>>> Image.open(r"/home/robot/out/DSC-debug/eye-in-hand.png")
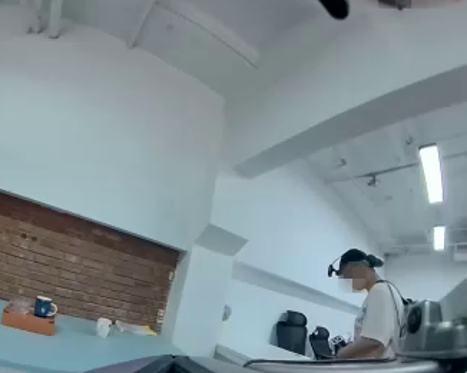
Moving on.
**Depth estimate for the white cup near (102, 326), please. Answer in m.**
0.79 m.

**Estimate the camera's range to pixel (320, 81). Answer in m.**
Pixel (320, 81) sits about 1.52 m away.

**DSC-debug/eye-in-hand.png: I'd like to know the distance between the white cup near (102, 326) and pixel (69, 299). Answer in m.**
~0.41 m

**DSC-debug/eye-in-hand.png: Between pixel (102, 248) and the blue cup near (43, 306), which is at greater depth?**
Pixel (102, 248).

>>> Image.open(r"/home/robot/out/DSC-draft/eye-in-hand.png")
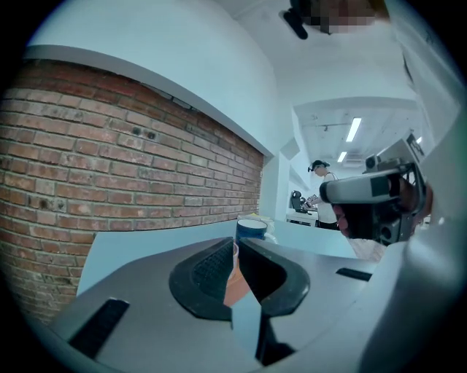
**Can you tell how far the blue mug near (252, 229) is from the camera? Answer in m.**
Around 0.22 m.

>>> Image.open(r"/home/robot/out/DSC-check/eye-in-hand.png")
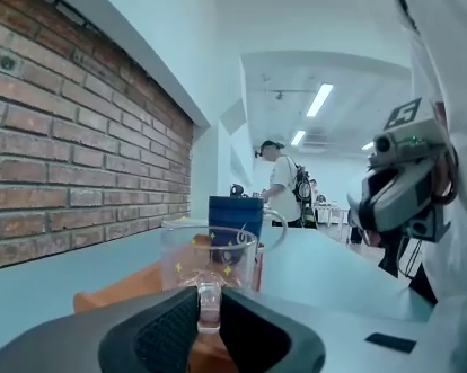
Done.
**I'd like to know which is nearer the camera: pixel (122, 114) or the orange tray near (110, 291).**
It's the orange tray near (110, 291).

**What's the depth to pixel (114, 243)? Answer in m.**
Somewhere near 0.43 m.

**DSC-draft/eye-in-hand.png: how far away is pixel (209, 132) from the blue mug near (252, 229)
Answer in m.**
Somewhere around 0.64 m.

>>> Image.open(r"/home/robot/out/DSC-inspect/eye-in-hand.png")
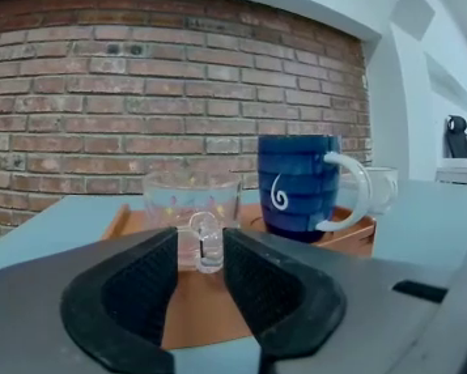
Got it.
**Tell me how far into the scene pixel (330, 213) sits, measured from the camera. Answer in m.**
The depth is 0.17 m.

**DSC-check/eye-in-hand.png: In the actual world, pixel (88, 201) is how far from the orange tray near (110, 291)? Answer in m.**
Straight line: 0.41 m.

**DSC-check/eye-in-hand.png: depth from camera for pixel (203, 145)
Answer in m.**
1.16 m from the camera.

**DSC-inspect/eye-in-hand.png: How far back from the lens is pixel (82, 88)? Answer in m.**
I'd say 0.41 m.

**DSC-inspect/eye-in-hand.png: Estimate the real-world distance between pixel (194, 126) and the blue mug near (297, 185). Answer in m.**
Straight line: 0.47 m.

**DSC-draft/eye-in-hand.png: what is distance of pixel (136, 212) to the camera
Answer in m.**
It's about 0.38 m away.

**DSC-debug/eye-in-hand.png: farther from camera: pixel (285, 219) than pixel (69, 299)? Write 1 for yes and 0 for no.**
1

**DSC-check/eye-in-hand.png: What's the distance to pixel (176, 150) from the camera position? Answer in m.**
The depth is 0.94 m.

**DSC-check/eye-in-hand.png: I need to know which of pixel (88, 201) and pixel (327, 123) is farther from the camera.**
Pixel (327, 123), by depth.

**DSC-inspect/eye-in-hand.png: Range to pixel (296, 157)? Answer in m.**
I'd estimate 0.15 m.

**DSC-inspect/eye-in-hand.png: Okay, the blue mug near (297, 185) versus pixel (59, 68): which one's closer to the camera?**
Pretty sure it's the blue mug near (297, 185).

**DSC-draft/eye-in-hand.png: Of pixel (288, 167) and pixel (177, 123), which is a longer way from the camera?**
Probably pixel (288, 167).

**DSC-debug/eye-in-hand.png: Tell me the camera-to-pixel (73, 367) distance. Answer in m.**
It's 0.41 m away.

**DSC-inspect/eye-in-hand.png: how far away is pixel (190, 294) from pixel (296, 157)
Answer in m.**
Close to 0.12 m.

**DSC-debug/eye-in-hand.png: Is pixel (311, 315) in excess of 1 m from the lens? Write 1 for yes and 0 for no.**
1

